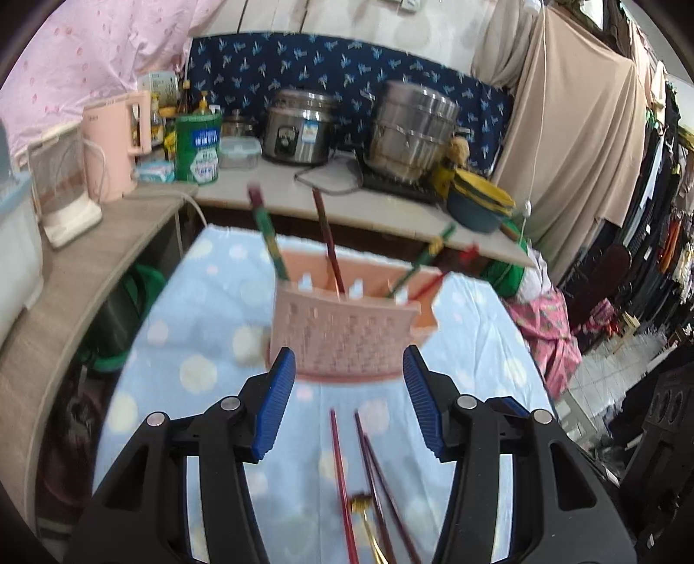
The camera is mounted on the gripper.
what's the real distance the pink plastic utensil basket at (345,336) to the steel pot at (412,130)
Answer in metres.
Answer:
0.675
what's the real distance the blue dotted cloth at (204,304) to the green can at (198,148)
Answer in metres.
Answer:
0.424
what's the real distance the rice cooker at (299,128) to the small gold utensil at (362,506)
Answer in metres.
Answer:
0.894
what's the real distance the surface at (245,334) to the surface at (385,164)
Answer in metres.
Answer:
0.668
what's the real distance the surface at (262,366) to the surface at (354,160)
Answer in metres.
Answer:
0.983
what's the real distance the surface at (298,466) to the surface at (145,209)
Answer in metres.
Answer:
0.532
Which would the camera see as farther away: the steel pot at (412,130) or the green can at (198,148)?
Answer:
steel pot
